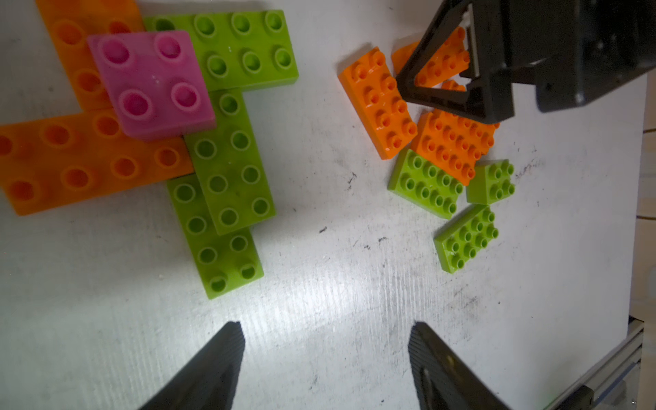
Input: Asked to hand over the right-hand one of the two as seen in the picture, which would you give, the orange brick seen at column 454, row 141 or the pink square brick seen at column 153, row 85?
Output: the orange brick
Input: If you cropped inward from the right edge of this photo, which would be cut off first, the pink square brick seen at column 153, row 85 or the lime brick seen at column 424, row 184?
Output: the lime brick
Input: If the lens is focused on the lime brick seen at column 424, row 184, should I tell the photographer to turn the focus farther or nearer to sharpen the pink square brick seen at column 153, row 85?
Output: nearer
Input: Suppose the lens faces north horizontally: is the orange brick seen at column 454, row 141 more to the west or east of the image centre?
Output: east
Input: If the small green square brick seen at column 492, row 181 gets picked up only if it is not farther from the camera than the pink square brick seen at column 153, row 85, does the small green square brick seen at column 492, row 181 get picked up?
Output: no
